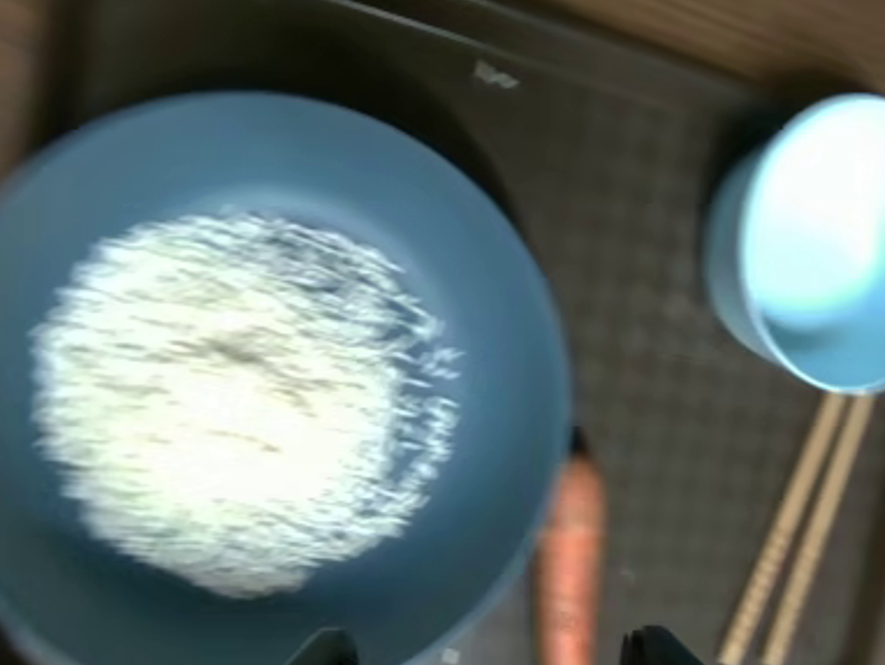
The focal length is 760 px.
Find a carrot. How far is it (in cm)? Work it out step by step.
Position in the image: (571, 545)
Endpoints: (538, 608), (596, 611)
Apparent size = sqrt((596 - 538)**2 + (611 - 608)**2) = 58 px
Actual size ~ 2.5 cm
Distance from the camera = focal length * actual size / apparent size = 760 * 2.5 / 58 = 32.8 cm
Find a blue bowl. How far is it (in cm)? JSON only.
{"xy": [200, 154], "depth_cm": 25.4}
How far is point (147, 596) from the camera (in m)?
0.276
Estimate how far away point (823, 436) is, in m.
0.367
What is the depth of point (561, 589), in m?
0.313
